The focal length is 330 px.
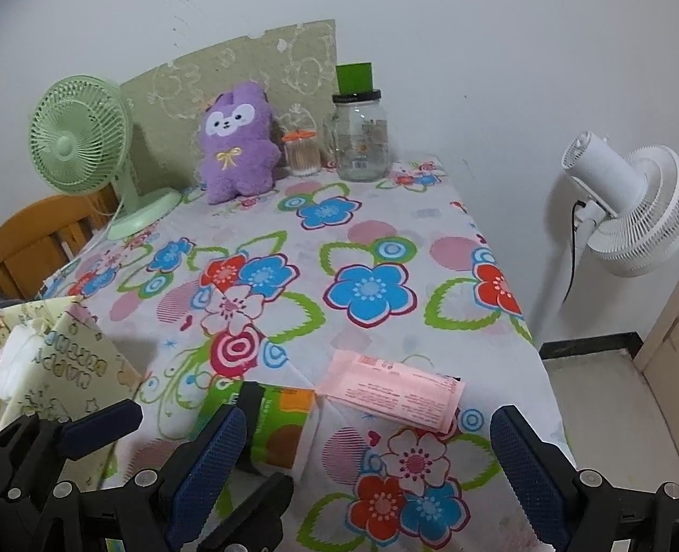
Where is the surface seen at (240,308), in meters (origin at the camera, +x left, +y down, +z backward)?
(0.092, 0.028, -0.297)

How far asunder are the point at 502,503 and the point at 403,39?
2.117 ft

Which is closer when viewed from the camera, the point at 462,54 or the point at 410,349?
the point at 410,349

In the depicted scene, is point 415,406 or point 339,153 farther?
point 339,153

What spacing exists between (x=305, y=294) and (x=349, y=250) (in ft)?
0.247

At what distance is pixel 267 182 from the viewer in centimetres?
51.5

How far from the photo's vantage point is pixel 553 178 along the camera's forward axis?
593 millimetres

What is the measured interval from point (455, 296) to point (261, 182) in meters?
0.369

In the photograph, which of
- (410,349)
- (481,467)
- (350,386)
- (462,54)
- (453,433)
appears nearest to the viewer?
(481,467)

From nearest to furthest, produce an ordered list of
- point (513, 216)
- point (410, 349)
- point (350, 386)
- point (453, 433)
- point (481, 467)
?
1. point (481, 467)
2. point (453, 433)
3. point (350, 386)
4. point (410, 349)
5. point (513, 216)

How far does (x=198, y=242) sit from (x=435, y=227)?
304mm

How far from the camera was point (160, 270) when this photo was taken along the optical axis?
0.383 m

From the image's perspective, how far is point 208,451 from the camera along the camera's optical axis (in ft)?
0.262

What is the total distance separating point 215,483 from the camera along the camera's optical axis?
8.1 centimetres

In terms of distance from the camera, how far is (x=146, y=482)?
0.062 meters

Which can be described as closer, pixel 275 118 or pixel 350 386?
pixel 350 386

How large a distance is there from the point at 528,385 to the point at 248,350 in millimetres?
212

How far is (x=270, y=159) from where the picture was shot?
0.512 metres

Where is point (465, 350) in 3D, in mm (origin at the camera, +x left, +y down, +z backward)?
(-91, 52, -222)

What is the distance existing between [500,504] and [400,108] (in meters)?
0.606

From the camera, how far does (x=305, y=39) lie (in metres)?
0.481

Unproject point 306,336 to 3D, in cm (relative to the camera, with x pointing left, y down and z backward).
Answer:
(2.6, 4.7, -25.6)

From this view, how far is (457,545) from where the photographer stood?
11.9 cm
